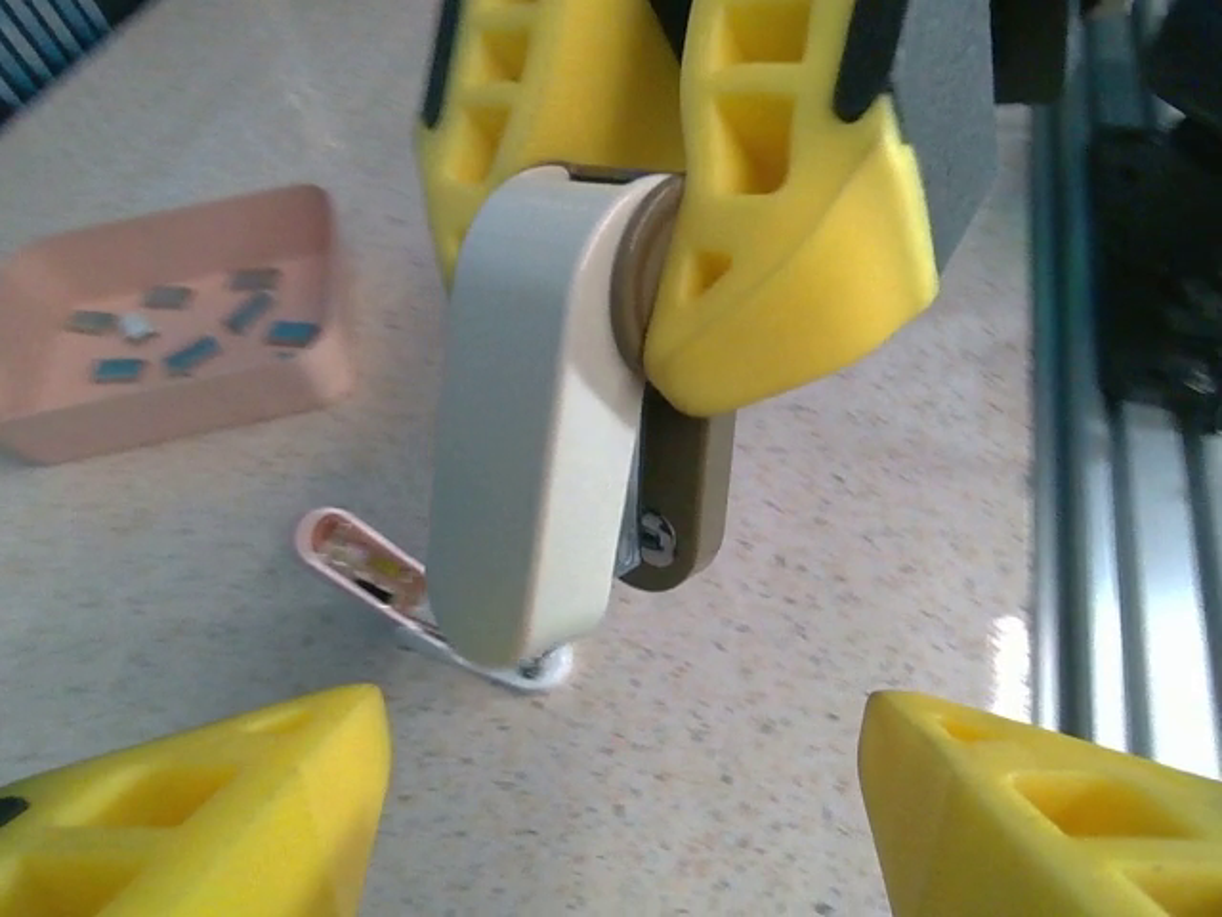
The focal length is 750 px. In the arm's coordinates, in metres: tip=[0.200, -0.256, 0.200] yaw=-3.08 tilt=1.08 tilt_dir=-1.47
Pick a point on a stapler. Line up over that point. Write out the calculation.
Stapler: pixel (518, 440)
Spot straight below the gripper: (663, 881)
Offset right in the picture: about -0.010 m
Offset up in the picture: about 0.026 m
Picture right, in the arm's axes = (cos(yaw), sin(yaw)) = (cos(-3.08), sin(-3.08)) = (-0.998, -0.062)
Picture up, in the arm's axes = (-sin(yaw), cos(yaw)) = (0.062, -0.998)
Move = offset right * picture right + offset up * picture up = -0.010 * (-0.998, -0.062) + 0.026 * (0.062, -0.998) = (0.012, -0.025) m
Goal = tip + move = (0.200, -0.256) + (0.012, -0.025) = (0.212, -0.281) m
Distance to move = sqrt(0.012^2 + (-0.025)^2) = 0.028 m
Lined up before the move (within 0.02 m)? 0.028 >= 0.02, so no
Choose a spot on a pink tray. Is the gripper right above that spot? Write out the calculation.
Pink tray: pixel (191, 423)
Spot straight below the gripper: (663, 881)
Offset right in the picture: about -0.224 m
Offset up in the picture: about 0.191 m
Picture right, in the arm's axes = (cos(yaw), sin(yaw)) = (cos(-3.08), sin(-3.08)) = (-0.998, -0.062)
Picture up, in the arm's axes = (-sin(yaw), cos(yaw)) = (0.062, -0.998)
Move = offset right * picture right + offset up * picture up = -0.224 * (-0.998, -0.062) + 0.191 * (0.062, -0.998) = (0.235, -0.177) m
Goal = tip + move = (0.200, -0.256) + (0.235, -0.177) = (0.435, -0.433) m
Distance to move = sqrt(0.235^2 + (-0.177)^2) = 0.294 m
Lined up (within 0.02 m)? 0.294 >= 0.02, so no
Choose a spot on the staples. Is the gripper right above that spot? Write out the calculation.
Staples: pixel (191, 356)
Spot straight below the gripper: (663, 881)
Offset right in the picture: about -0.243 m
Offset up in the picture: about 0.240 m
Picture right, in the arm's axes = (cos(yaw), sin(yaw)) = (cos(-3.08), sin(-3.08)) = (-0.998, -0.062)
Picture up, in the arm's axes = (-sin(yaw), cos(yaw)) = (0.062, -0.998)
Move = offset right * picture right + offset up * picture up = -0.243 * (-0.998, -0.062) + 0.240 * (0.062, -0.998) = (0.257, -0.224) m
Goal = tip + move = (0.200, -0.256) + (0.257, -0.224) = (0.457, -0.480) m
Distance to move = sqrt(0.257^2 + (-0.224)^2) = 0.341 m
Lined up (within 0.02 m)? 0.341 >= 0.02, so no
